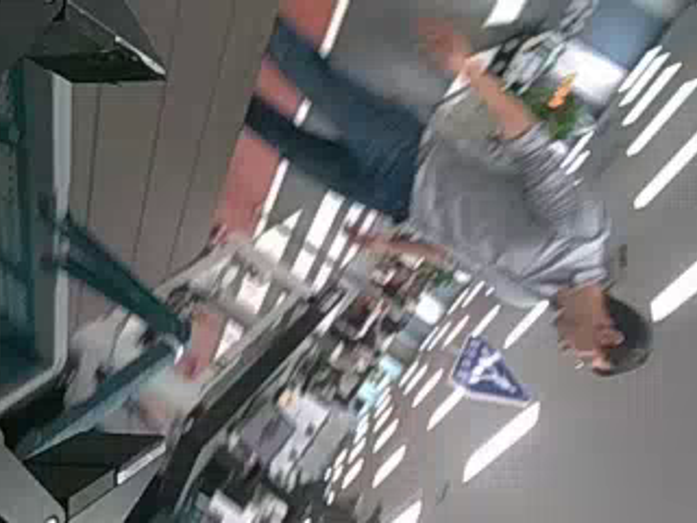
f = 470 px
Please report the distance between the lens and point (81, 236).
12.5 in
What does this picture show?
A blurry, sideways view of a large indoor space with rows of ceiling lights, a person in a light grey shirt and dark blue trousers, a hanging blue and white sign, and cluttered surfaces, with parts of a gripper at the edge.
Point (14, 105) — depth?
11.1 in
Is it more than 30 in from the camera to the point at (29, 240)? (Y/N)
N
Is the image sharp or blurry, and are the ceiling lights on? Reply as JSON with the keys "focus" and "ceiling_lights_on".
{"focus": "blurry", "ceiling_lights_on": true}
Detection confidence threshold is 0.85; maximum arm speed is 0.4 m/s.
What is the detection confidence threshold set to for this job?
It is set to 0.85.
